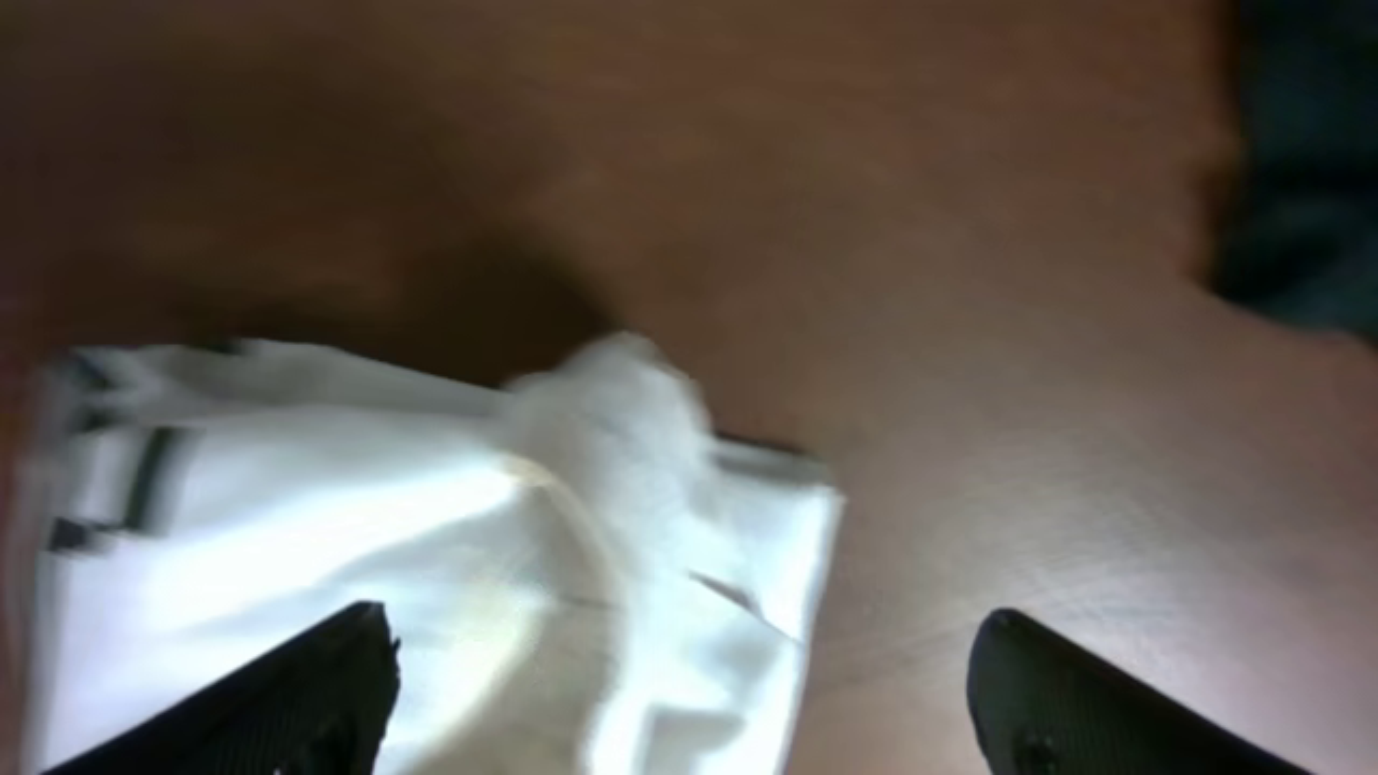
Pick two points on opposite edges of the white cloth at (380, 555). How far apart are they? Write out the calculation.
Physical size ≈ 20.2 cm
Endpoints: (52, 555), (827, 555)
Size in the image = 827 − 52 = 775 px
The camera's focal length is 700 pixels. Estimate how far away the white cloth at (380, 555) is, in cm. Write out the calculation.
Depth = focal length × physical size / size in the image = 700 × 20.2 / 775 = 18.2 cm
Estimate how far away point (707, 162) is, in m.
0.194
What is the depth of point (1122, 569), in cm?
21.7
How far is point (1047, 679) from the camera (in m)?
0.077
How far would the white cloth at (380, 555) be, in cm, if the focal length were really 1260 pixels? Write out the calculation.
Depth = focal length × physical size / size in the image = 1260 × 20.2 / 775 = 32.8 cm
